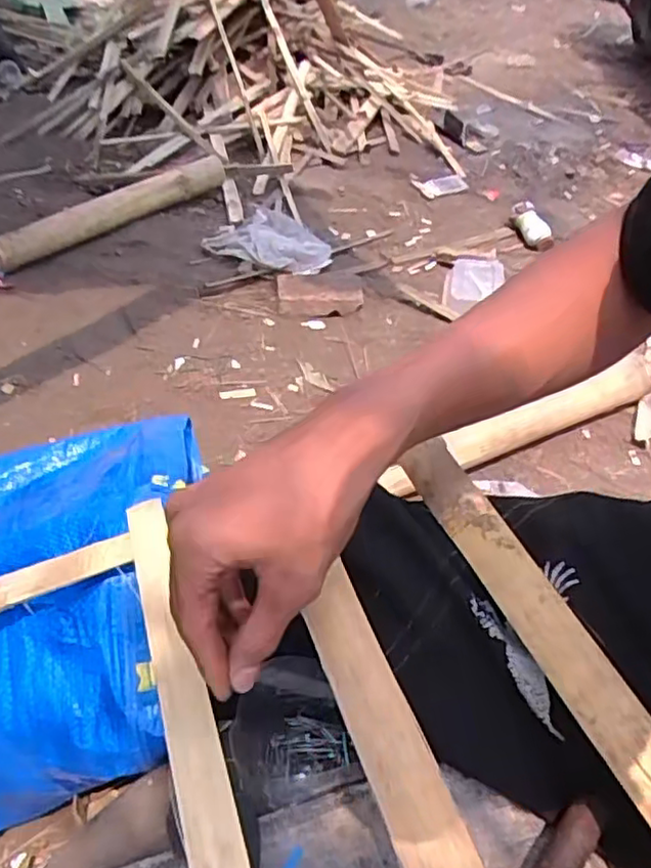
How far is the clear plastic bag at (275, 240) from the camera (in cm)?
138.9
